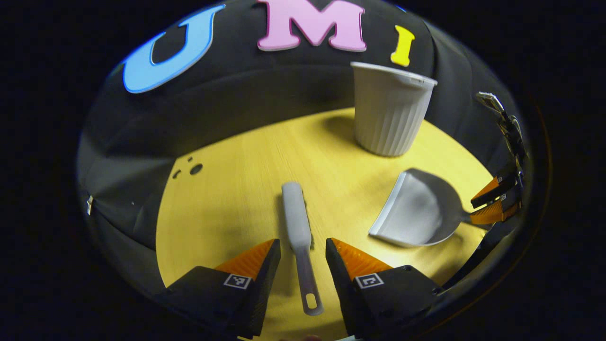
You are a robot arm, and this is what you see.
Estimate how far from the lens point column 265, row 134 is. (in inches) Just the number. 15.0
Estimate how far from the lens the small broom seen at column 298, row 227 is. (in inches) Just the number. 6.2
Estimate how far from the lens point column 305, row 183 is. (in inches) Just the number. 10.3
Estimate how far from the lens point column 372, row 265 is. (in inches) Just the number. 2.9
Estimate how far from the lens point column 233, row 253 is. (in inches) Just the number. 7.1
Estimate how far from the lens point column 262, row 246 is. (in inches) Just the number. 4.3
